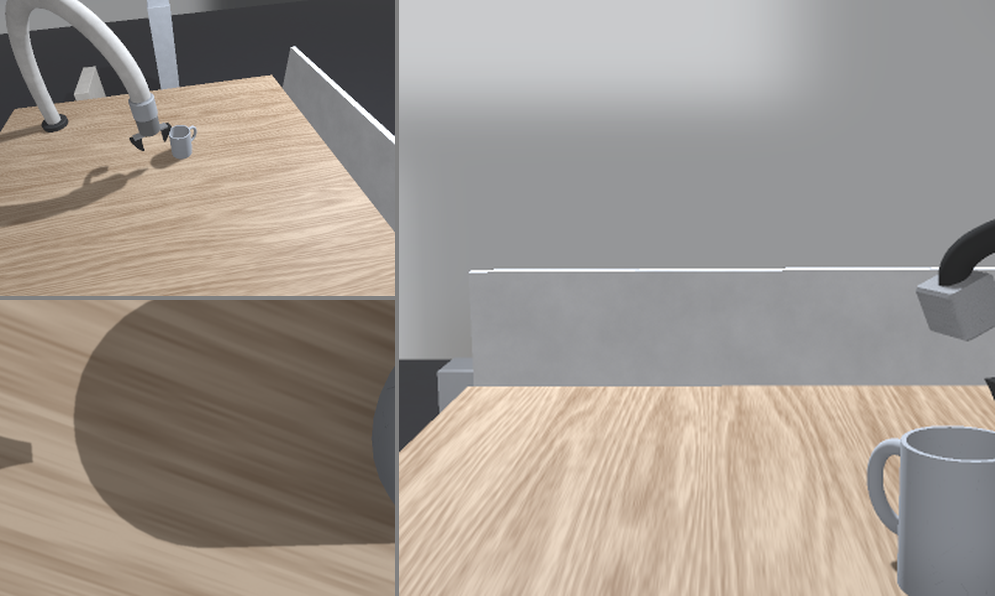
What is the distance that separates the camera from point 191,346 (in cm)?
16.7

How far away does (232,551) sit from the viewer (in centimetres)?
18.6

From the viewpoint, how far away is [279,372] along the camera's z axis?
6.67 inches

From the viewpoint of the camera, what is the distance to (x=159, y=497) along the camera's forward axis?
180mm

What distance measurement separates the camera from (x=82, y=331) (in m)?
0.166

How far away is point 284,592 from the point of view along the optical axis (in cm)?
19.0

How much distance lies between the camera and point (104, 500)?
181mm

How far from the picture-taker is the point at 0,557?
18.6cm

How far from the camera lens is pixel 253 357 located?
0.551 feet

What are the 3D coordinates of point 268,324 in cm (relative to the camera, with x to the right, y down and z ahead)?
(1.7, -2.9, 16.5)
